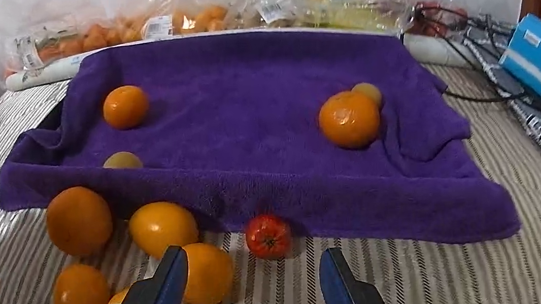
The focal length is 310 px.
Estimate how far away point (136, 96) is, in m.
0.250
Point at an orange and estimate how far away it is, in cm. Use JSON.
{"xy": [78, 217], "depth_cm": 15.9}
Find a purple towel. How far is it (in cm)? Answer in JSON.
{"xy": [231, 143], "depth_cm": 23.1}
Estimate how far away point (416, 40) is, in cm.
29.5
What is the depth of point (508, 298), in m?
0.124
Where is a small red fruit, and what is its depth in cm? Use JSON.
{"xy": [267, 233], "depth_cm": 15.7}
